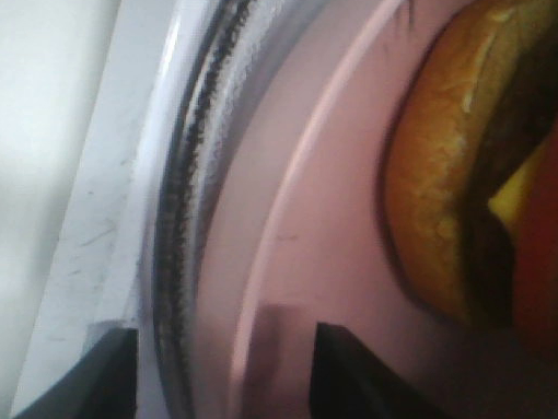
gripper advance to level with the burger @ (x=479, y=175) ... 3.2 cm
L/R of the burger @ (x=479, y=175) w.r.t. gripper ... right
